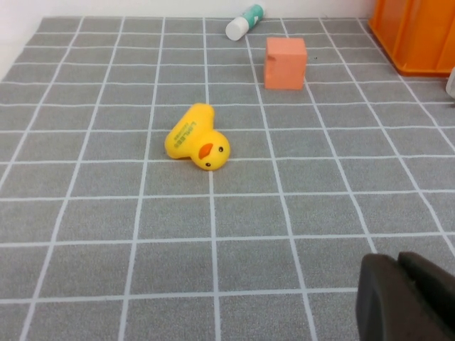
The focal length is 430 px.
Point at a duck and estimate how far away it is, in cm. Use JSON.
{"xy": [193, 138], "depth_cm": 30.0}
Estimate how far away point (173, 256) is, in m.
0.258
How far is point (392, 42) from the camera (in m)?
0.463
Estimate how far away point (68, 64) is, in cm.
45.0
